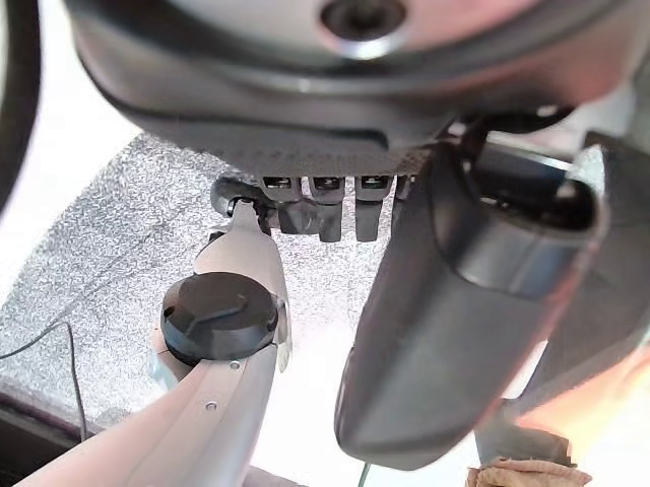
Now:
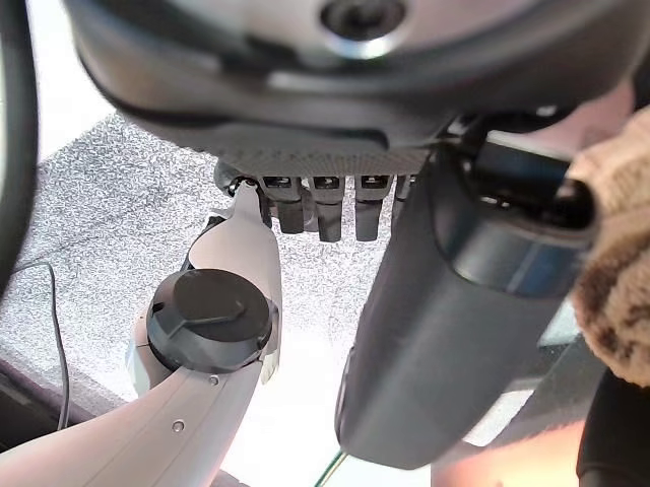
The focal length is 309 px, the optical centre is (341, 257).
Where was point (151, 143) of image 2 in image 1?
[147, 184]
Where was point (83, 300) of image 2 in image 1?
[117, 344]
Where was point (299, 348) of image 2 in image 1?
[325, 346]
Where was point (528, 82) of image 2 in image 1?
on the gripper
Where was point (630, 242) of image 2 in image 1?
hidden
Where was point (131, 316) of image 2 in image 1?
hidden
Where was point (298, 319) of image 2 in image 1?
[318, 318]
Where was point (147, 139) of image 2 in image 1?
[142, 182]
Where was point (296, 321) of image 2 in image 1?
[317, 321]
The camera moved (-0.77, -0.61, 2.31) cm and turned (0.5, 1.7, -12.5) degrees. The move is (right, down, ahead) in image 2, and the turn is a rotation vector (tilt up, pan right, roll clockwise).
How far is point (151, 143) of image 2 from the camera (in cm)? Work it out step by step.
Match in image 1: (147, 184)
Lens distortion: small
Without the rotation = (147, 184) rotated by (-0.5, -1.7, 12.5) degrees = (155, 144)
Parallax in x = 155 - 151 = 4 px, too small to triangulate
Estimated depth ≈ 52.8 cm
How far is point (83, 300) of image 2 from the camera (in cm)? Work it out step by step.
Match in image 1: (117, 344)
Lens distortion: small
Without the rotation = (117, 344) rotated by (-0.5, -1.7, 12.5) degrees = (88, 296)
Parallax in x = 88 - 83 = 5 px, too small to triangulate
Estimated depth ≈ 69.6 cm
